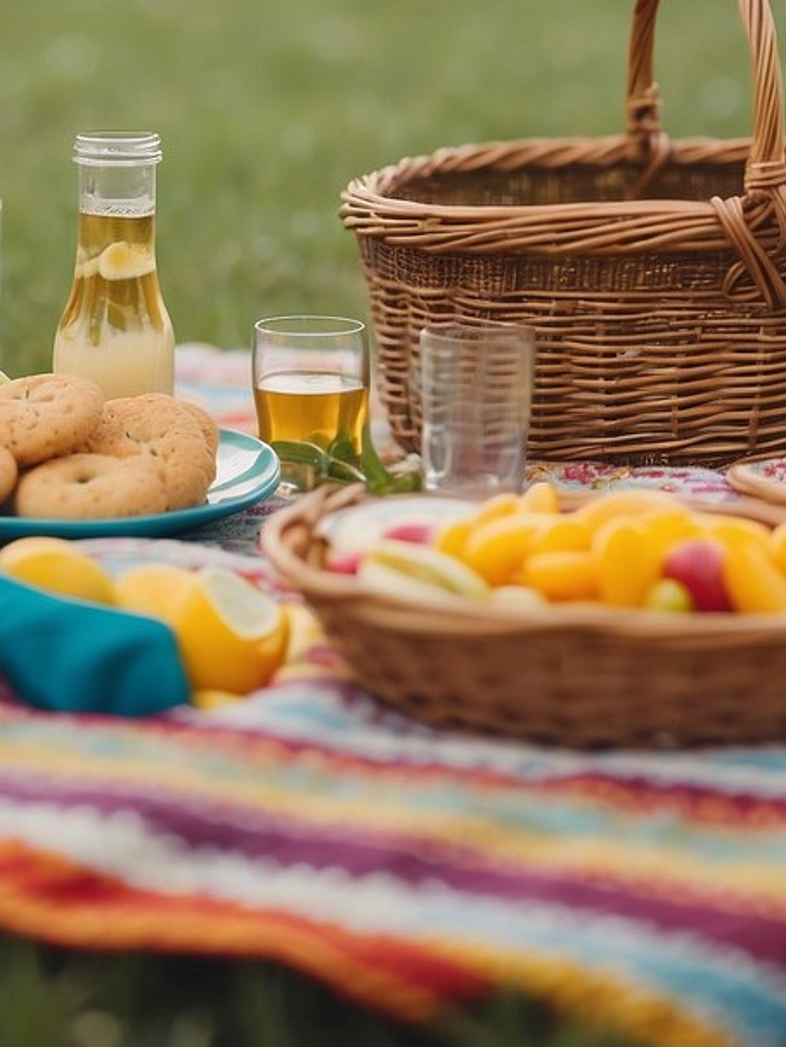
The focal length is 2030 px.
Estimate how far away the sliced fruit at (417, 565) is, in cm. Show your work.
Endpoints: (363, 562), (491, 588)
Physical size ~ 11.2 cm
Size in the image = sqrt((491 - 363)**2 + (588 - 562)**2) = 131 px
Depth = focal length * physical size / size in the image = 2030 * 11.2 / 131 = 173.6 cm
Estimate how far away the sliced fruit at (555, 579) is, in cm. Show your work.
Endpoints: (521, 576), (597, 576)
Physical size ~ 6.5 cm
Size in the image = 597 - 521 = 76 px
Depth = focal length * physical size / size in the image = 2030 * 6.5 / 76 = 173.6 cm
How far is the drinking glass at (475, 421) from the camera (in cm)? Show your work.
Endpoints: (477, 323), (477, 499)
Physical size ~ 19.1 cm
Size in the image = 499 - 323 = 176 px
Depth = focal length * physical size / size in the image = 2030 * 19.1 / 176 = 220.3 cm
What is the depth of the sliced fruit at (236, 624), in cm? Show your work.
Endpoints: (229, 571), (229, 694)
Physical size ~ 11.4 cm
Size in the image = 694 - 571 = 123 px
Depth = focal length * physical size / size in the image = 2030 * 11.4 / 123 = 188.1 cm
